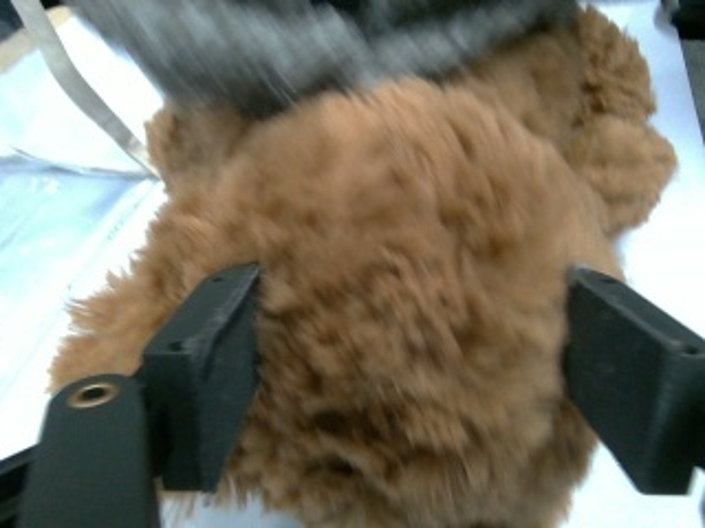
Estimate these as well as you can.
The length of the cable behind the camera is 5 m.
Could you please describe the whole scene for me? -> A fluffy brown item, which looks like a plush toy, lies on a white surface between two black gripper fingers. Something grey and fuzzy covers the top of the view, and there is a pale, shiny material with a light strap on the left. The picture is somewhat blurry.
what depth is pixel [408, 207] at
Tell me briefly. -> It's roughly 0.084 m from the lens.
Say which is more distant from the camera: pixel [274, 289] or the grey cloth @ [318, 45]. Tell me briefly. -> The grey cloth @ [318, 45] lies farther out.
0.042 m — is pixel [210, 320] closer than that to the camera? -> No
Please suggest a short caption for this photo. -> Fluffy brown plush between gripper fingers
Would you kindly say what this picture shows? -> The picture shows a close-up of a shaggy brown plush-like item between the black fingers of a gripper, with something grey and fuzzy above it.
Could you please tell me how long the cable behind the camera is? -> The cable behind the camera is 5 m long.
